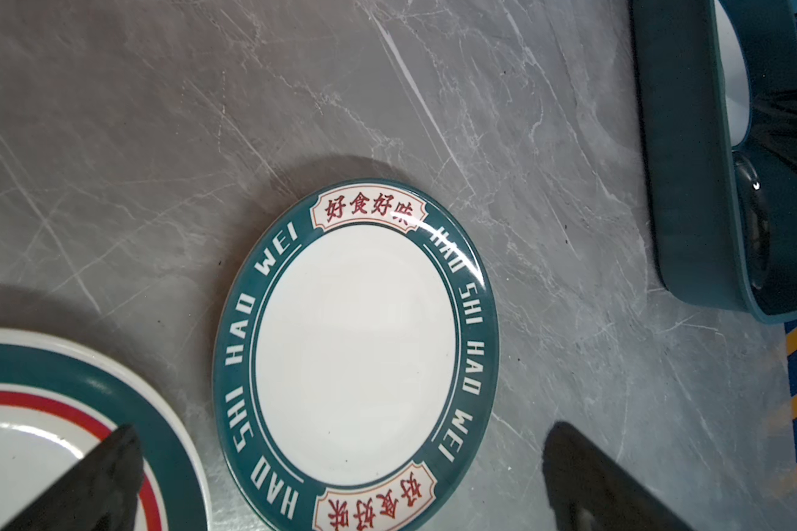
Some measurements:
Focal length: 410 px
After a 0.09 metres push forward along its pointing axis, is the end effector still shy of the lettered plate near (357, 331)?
Yes.
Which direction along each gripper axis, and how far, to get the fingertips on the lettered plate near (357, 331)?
Right by 0.006 metres; down by 0.076 metres; forward by 0.121 metres.
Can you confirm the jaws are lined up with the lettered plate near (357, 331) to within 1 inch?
No.
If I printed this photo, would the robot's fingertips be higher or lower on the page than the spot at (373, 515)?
Higher.
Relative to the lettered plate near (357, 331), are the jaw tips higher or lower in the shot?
Lower.
